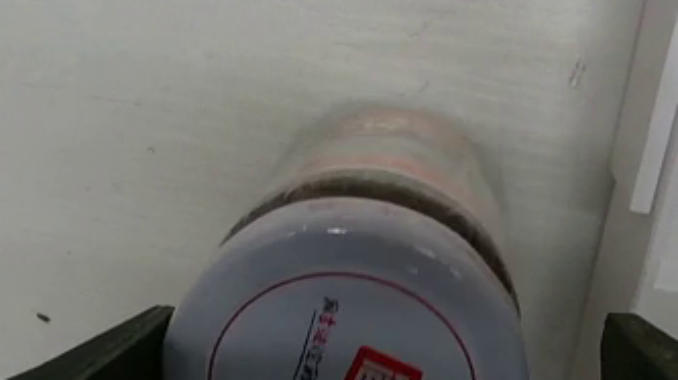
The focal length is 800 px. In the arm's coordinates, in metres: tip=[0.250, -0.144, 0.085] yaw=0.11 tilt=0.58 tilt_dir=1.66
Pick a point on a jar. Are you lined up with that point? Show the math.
Jar: pixel (345, 368)
Where the gripper would land: (389, 329)
Gap right in the picture: about -0.007 m
Gap up in the picture: about 0.002 m
Picture right, in the arm's axes = (cos(yaw), sin(yaw)) = (cos(0.11), sin(0.11)) = (0.994, 0.110)
Picture up, in the arm's axes = (-sin(yaw), cos(yaw)) = (-0.110, 0.994)
Move = gap right * picture right + gap up * picture up = -0.007 * (0.994, 0.110) + 0.002 * (-0.110, 0.994) = (-0.007, 0.001) m
Goal = tip + move = (0.250, -0.144) + (-0.007, 0.001) = (0.243, -0.143) m
Length of the move = sqrt((-0.007)^2 + 0.001^2) = 0.007 m
Lined up (within 0.02 m)? 0.007 < 0.02, so yes
